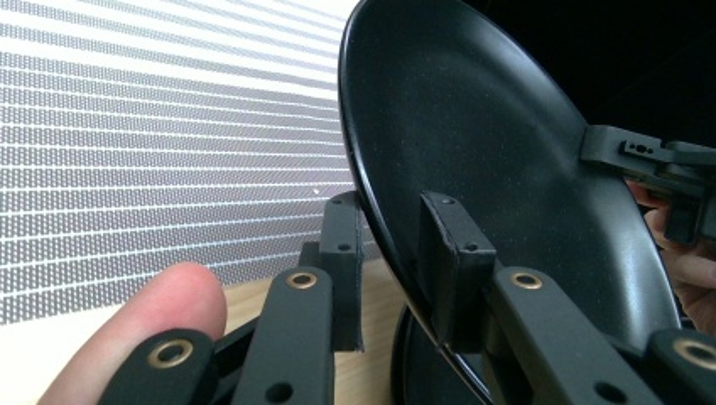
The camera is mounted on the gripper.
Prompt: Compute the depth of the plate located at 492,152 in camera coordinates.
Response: roughly 20.3 centimeters

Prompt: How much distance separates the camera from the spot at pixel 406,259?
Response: roughly 9.8 centimeters

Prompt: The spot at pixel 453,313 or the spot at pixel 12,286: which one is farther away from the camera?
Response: the spot at pixel 12,286

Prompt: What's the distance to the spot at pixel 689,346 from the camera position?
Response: roughly 5.9 centimeters

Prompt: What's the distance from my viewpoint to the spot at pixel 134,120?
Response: roughly 22.0 centimeters

